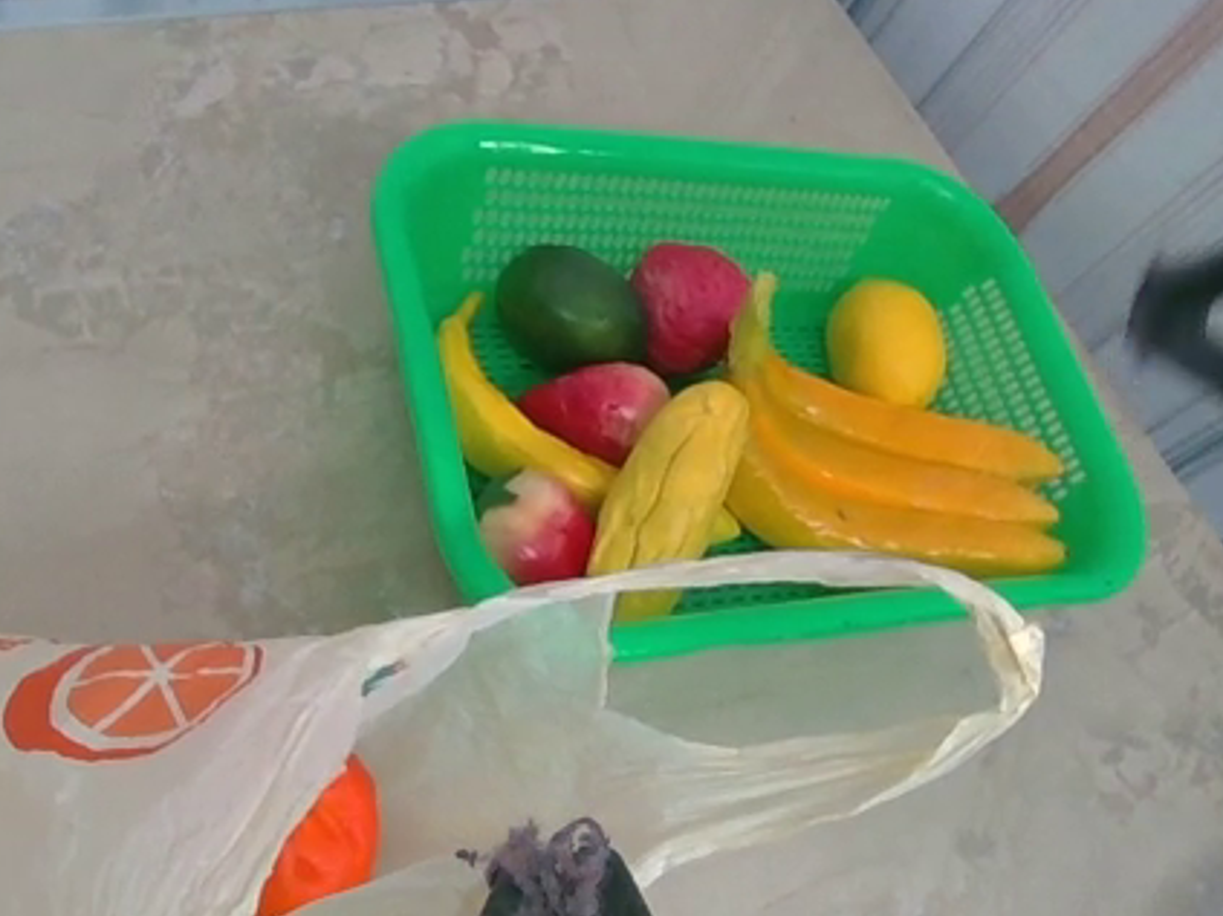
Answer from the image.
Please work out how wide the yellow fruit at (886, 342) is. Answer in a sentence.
The true width of the yellow fruit at (886, 342) is 6.4 cm.
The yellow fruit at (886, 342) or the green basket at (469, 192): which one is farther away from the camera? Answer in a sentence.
Looking at the yellow fruit at (886, 342) and the green basket at (469, 192), the one further back is the yellow fruit.
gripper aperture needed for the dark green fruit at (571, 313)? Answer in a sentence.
A gripper closing on the dark green fruit at (571, 313) needs an opening of about 7.2 cm.
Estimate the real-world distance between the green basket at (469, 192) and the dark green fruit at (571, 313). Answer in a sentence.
The estimated distance from the dark green fruit at (571, 313) to the green basket at (469, 192) is 7.5 cm.
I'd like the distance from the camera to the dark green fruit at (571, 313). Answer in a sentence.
The depth of the dark green fruit at (571, 313) is 54.9 cm.
